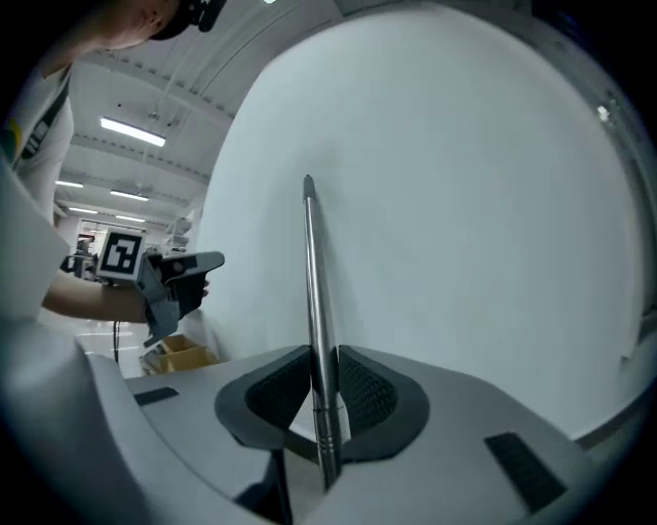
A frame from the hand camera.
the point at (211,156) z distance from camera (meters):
2.27
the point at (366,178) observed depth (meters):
0.25
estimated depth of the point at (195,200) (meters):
3.17
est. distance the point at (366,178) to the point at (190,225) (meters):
4.46
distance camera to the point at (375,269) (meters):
0.23
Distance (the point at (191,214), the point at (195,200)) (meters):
0.39
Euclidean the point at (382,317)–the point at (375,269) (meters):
0.07
